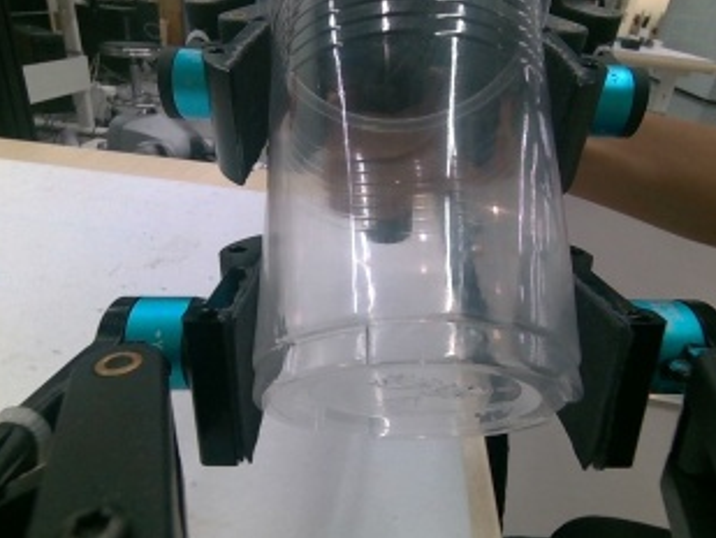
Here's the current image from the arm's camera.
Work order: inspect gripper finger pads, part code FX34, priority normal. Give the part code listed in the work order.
FX34
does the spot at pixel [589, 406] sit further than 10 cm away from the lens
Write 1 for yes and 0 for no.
0
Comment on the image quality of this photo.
The photo is somewhat soft and grainy, with bright reflections on the shiny plastic.
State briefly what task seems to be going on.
Gripping an object with a gripper
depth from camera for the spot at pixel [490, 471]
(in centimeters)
25.1
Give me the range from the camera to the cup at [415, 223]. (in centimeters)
8.0
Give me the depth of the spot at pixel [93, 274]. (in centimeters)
35.1
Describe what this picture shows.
A clear plastic cup is held between black gripper fingers with teal joints, above a white tabletop in a cluttered room.
